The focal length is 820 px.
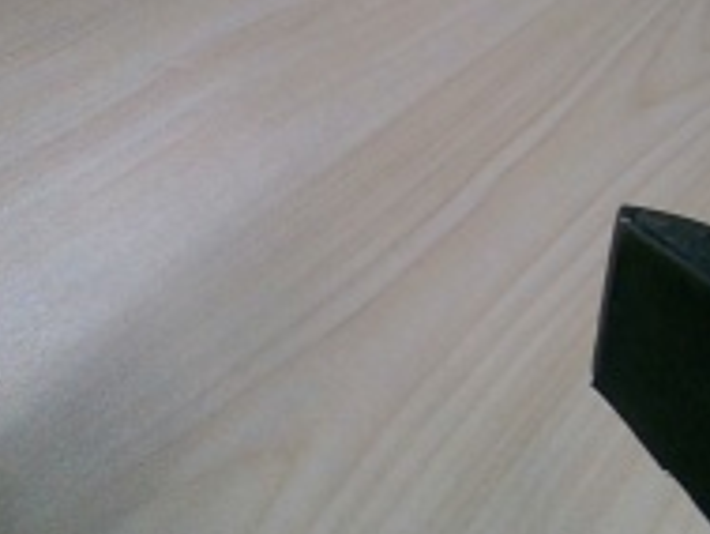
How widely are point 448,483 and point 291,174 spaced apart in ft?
0.226

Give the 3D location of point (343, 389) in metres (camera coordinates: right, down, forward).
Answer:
(-0.003, 0.023, 0.159)

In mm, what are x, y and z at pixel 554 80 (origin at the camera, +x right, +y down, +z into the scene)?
(51, -49, 223)

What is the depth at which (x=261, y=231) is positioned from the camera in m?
0.166

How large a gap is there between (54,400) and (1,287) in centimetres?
2.3

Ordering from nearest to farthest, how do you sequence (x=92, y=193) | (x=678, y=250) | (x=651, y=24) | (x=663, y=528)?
(x=678, y=250) → (x=92, y=193) → (x=663, y=528) → (x=651, y=24)

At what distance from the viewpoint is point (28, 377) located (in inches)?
5.29

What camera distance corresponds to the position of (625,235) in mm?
96

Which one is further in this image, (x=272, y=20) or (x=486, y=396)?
(x=272, y=20)

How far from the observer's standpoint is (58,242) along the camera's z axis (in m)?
0.147

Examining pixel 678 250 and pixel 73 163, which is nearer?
pixel 678 250

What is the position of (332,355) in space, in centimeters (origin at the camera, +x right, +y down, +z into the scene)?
(-0.5, 1.7, 16.1)

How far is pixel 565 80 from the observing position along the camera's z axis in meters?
0.224

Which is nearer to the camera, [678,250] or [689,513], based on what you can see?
[678,250]

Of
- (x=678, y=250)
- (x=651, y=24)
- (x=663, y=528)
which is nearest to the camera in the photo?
(x=678, y=250)

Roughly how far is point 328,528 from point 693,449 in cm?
7.4

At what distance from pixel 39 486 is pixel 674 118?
0.189m

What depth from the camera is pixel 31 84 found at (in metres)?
0.159

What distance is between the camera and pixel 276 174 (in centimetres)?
17.4

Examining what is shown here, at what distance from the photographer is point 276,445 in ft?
0.486

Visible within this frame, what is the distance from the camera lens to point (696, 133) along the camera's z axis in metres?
0.235

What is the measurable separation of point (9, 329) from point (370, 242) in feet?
0.250

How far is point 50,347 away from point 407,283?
0.074 meters
